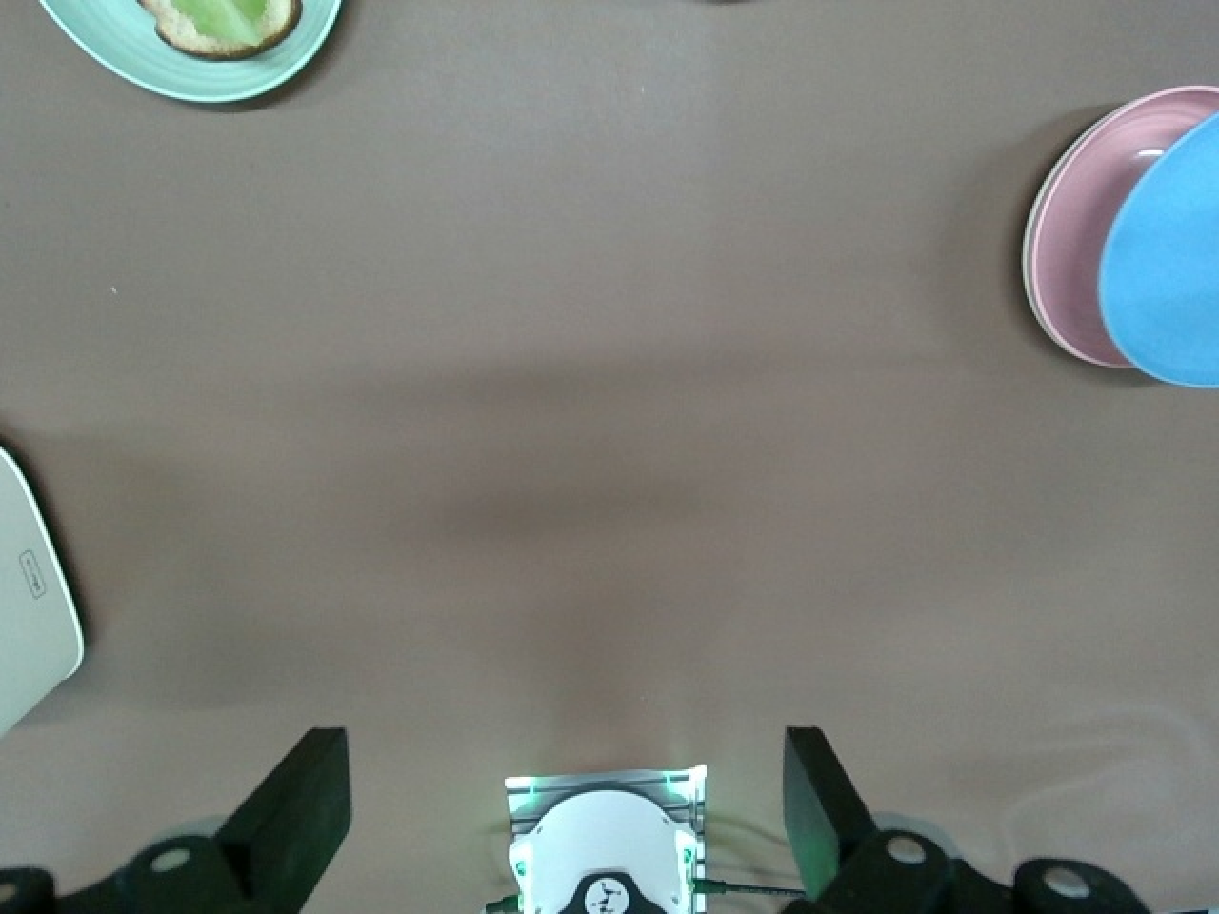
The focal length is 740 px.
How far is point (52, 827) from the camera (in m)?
0.70
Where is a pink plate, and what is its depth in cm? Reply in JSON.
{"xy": [1098, 172], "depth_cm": 54.0}
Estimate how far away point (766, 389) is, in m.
0.59
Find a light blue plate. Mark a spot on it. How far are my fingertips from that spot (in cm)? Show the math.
Where the fingertips would meet: pixel (569, 744), depth ≈ 16.4 cm
Light blue plate: pixel (1162, 248), depth ≈ 53.9 cm
Forward = object depth - fingertip depth = 53.9 - 16.4 = 37.5 cm
Right of the fingertips ≈ 41.4 cm
Down from the fingertips ≈ -22.2 cm
Total distance = √(forward² + right² + down²) = √(37.5² + 41.4² + (-22.2)²) = 60.1 cm
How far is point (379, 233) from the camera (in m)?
0.53
